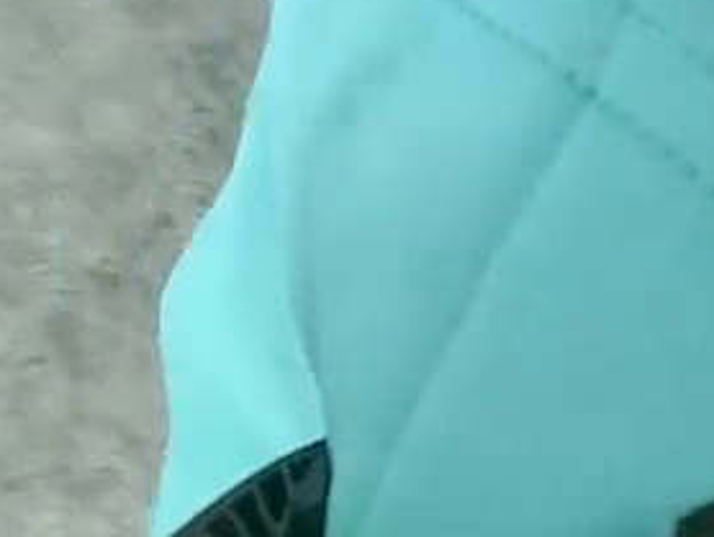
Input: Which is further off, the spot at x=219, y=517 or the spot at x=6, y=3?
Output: the spot at x=6, y=3
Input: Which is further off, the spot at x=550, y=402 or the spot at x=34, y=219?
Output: the spot at x=34, y=219
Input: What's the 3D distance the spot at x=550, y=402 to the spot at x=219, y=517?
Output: about 3.6 cm
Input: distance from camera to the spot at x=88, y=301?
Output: about 27.2 cm
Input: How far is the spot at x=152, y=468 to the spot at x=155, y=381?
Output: about 2.1 cm
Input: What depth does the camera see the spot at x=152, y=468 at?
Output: about 27.3 cm
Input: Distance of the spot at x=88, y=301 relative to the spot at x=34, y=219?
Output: about 2.2 cm
